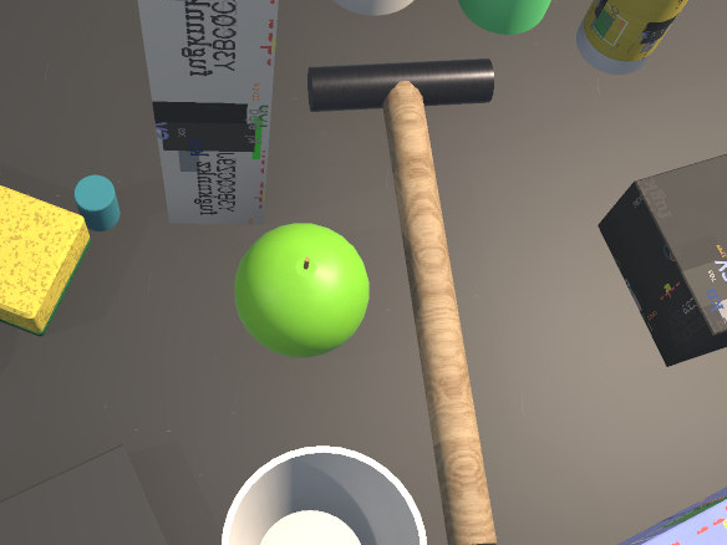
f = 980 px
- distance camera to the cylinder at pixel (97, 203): 531 mm
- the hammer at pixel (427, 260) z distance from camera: 546 mm
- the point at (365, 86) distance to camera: 584 mm
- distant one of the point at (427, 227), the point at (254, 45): the point at (427, 227)
